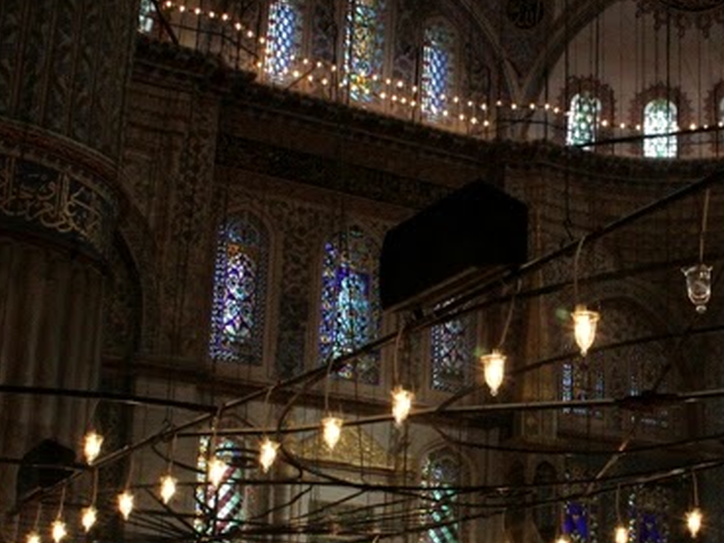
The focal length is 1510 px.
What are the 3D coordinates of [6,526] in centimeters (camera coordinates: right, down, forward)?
(-261, 189, 1142)

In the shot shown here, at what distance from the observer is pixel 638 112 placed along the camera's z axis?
21.6 metres

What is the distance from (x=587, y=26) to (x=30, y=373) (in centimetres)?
1270

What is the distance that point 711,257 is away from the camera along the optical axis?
5866mm

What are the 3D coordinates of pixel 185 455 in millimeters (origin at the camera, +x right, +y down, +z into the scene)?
(-2034, 2145, 17767)

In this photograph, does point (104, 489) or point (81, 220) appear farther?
point (104, 489)

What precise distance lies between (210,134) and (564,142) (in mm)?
5324

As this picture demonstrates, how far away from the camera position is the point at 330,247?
19670 mm

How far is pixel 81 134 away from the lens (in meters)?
11.6

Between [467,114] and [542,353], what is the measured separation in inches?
138

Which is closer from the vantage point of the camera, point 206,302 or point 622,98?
point 206,302

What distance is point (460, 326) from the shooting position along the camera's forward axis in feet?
67.8

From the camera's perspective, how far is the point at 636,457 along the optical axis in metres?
20.7

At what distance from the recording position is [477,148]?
20.5 meters

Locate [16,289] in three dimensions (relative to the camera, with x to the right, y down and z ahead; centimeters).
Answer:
(-246, 13, 1113)

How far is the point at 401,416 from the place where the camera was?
676 cm

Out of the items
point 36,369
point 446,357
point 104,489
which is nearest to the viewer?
point 36,369

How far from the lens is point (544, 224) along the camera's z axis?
2027 cm

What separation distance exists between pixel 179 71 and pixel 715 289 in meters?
8.02

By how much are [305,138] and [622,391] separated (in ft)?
18.1

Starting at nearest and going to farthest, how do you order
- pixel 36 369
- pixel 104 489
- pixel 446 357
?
pixel 36 369 < pixel 104 489 < pixel 446 357

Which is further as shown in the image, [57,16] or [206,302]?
[206,302]

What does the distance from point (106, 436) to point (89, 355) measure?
5419 mm
